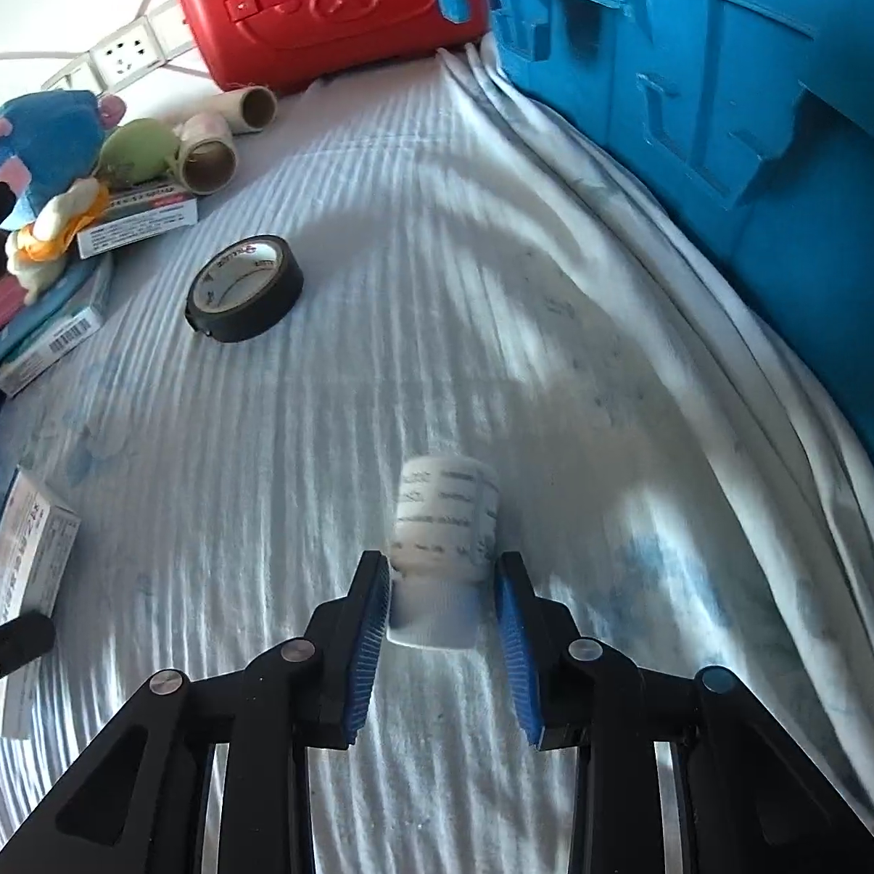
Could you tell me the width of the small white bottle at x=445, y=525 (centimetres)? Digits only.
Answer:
3.0
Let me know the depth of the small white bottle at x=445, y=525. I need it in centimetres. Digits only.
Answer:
11.8
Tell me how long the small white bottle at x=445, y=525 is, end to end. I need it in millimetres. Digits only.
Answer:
54
